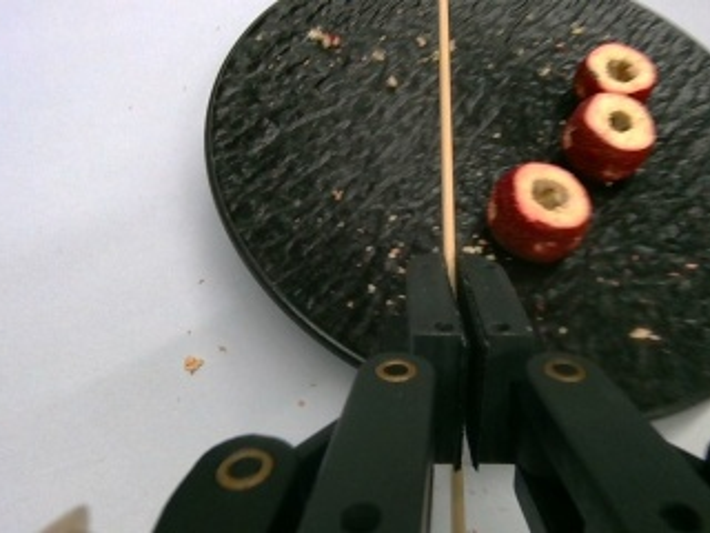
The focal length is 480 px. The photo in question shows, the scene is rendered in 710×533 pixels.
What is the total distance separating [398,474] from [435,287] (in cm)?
4.5

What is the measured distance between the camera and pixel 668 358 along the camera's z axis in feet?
0.417

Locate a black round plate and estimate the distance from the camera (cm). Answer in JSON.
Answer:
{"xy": [296, 167], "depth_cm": 15.7}

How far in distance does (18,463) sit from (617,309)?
0.168 meters

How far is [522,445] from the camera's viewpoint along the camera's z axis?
0.072m

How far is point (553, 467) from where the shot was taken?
6.3 centimetres

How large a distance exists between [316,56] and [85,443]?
0.146m

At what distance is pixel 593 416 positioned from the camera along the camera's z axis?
0.058 metres

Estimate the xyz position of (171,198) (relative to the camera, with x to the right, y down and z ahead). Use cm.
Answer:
(-6.1, -2.3, 16.9)

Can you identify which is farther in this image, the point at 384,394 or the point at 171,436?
the point at 171,436

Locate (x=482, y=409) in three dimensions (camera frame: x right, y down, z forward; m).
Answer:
(0.020, 0.023, 0.075)

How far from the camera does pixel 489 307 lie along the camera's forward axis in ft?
0.269

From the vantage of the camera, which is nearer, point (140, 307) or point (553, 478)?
point (553, 478)

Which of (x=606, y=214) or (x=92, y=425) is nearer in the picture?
(x=92, y=425)

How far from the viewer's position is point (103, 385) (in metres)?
0.138

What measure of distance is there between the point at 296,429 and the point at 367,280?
45mm

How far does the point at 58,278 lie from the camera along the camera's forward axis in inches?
6.02

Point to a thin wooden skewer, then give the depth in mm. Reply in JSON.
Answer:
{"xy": [444, 134], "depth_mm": 174}

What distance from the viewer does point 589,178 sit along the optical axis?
0.170m
